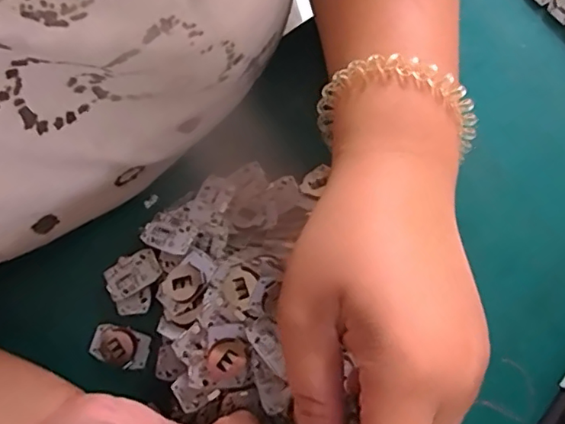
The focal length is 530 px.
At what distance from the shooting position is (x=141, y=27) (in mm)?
200

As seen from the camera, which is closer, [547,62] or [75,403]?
[75,403]

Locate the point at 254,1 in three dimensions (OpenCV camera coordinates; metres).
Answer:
(-0.011, -0.089, 0.219)

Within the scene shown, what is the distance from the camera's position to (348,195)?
0.20 m

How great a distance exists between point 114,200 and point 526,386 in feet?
0.79

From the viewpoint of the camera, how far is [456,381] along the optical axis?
17.3 cm

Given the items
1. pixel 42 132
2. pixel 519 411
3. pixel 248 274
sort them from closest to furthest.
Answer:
pixel 42 132 < pixel 248 274 < pixel 519 411

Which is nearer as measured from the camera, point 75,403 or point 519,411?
point 75,403

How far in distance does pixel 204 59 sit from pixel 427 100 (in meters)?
0.10

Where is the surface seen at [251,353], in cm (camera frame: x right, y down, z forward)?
(-1.3, 6.5, 26.2)

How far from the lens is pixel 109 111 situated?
0.799 feet

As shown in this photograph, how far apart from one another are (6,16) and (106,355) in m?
0.18

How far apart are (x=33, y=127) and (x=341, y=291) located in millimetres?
142

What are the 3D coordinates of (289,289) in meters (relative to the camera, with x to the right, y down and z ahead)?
(0.004, 0.027, 0.196)

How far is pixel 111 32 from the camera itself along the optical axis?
197 millimetres

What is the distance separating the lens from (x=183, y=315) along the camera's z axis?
0.28 m

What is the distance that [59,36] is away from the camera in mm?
188

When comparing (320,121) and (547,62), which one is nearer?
(320,121)

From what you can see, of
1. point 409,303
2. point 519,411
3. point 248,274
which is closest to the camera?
point 409,303

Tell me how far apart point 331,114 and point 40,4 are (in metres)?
0.12

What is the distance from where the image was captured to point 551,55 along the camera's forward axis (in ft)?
1.00

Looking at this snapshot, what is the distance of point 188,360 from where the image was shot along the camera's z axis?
0.892ft

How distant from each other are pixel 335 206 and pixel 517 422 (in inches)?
7.05
